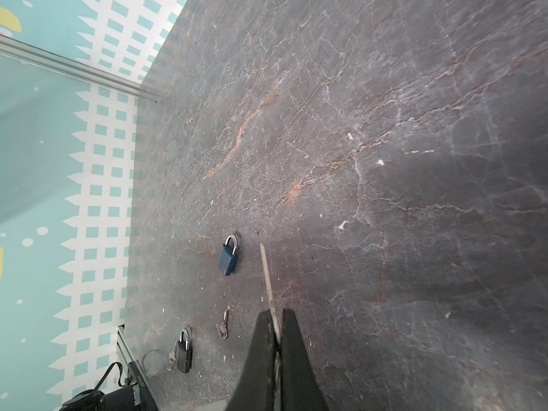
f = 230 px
Does the camera see pixel 390,362 from a shorter distance than the thin silver key at 223,331?
A. No B. Yes
B
What's the length of the vector from pixel 322,199 to the thin silver key at 223,331?
A. 11 cm B. 20 cm
B
Camera-to-pixel 315,219 range?
A. 18 cm B. 35 cm
A
Pixel 361,281 nearer to the lens than pixel 285,54?
A. No B. Yes
B
